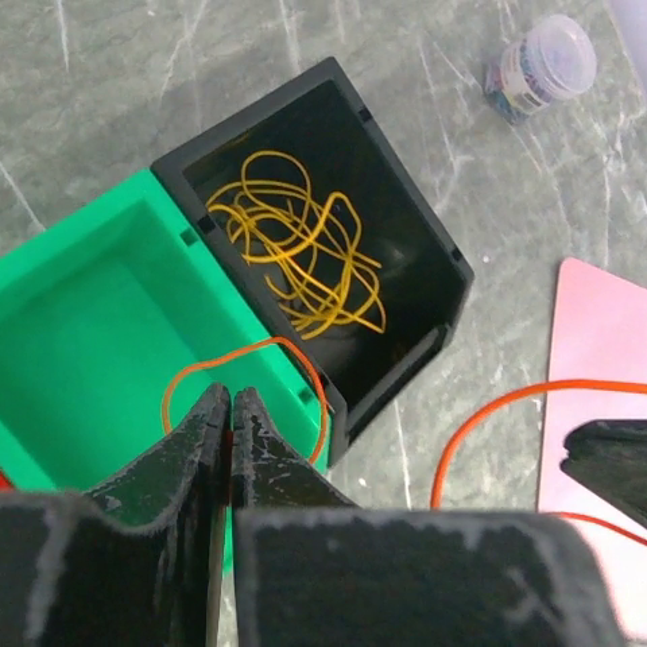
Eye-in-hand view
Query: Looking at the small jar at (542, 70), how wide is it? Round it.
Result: Best guess: 5 centimetres.
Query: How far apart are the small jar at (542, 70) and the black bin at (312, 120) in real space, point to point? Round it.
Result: It's about 21 centimetres.
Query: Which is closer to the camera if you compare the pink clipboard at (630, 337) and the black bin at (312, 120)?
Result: The black bin is nearer.
